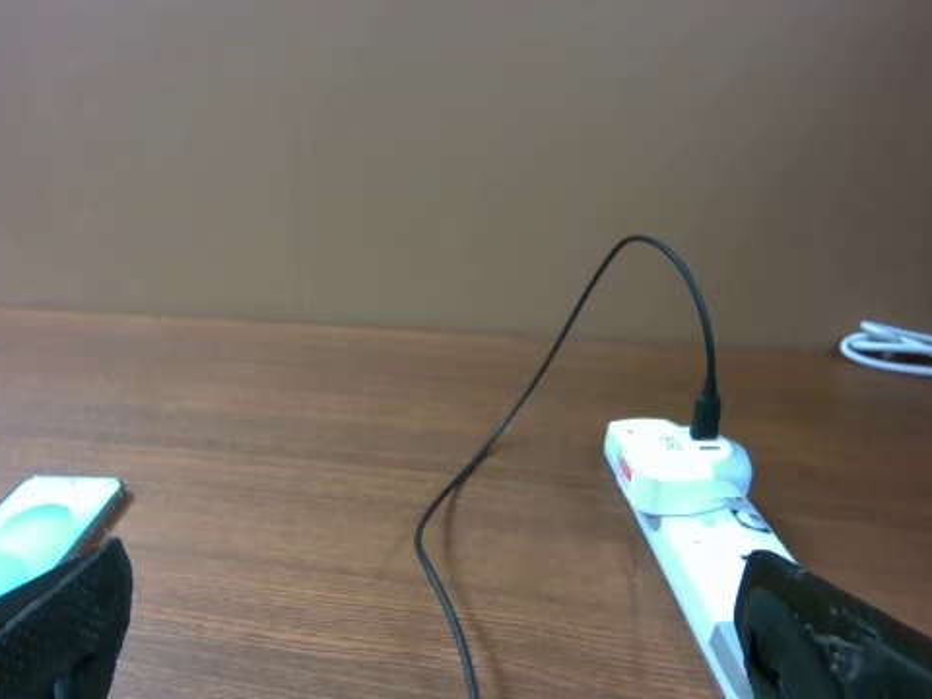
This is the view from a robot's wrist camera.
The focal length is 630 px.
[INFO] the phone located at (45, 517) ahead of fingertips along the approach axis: 22 cm
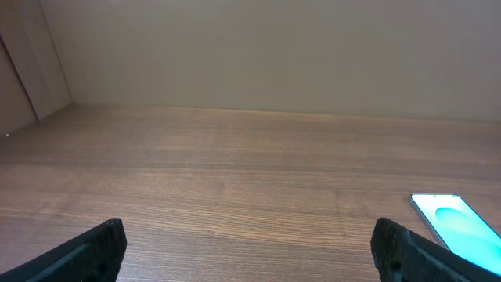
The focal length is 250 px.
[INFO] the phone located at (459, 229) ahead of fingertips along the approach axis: 15 cm
